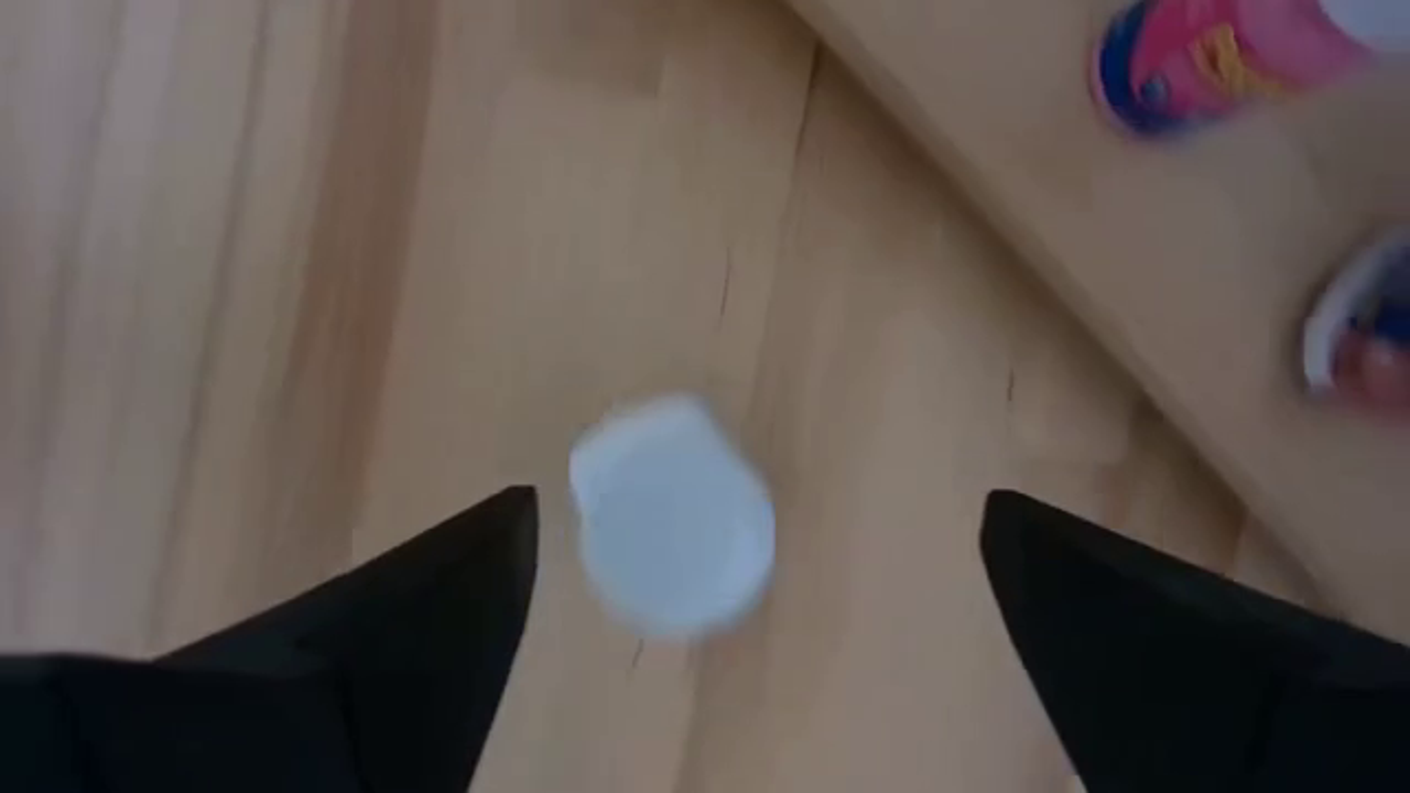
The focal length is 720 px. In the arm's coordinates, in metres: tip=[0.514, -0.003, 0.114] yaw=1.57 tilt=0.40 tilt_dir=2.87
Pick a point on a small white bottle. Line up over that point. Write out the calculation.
Small white bottle: at (670, 525)
Where the gripper would land: (740, 504)
Gap right in the image ~ -0.014 m
Gap up in the image ~ -0.004 m
Image right, in the arm's axes = (cos(yaw), sin(yaw)) = (cos(1.57), sin(1.57)) = (0.001, 1.000)
Image up, in the arm's axes = (-sin(yaw), cos(yaw)) = (-1.000, 0.001)
Move = gap right * image right + gap up * image up = -0.014 * (0.001, 1.000) + (-0.004) * (-1.000, 0.001) = (0.004, -0.014) m
Goal = tip + move = (0.514, -0.003) + (0.004, -0.014) = (0.518, -0.017) m
Length of the move = sqrt(0.004**2 + (-0.014)**2) = 0.015 m
Lined up before the move (within 0.02 m)? 0.015 < 0.02, so yes
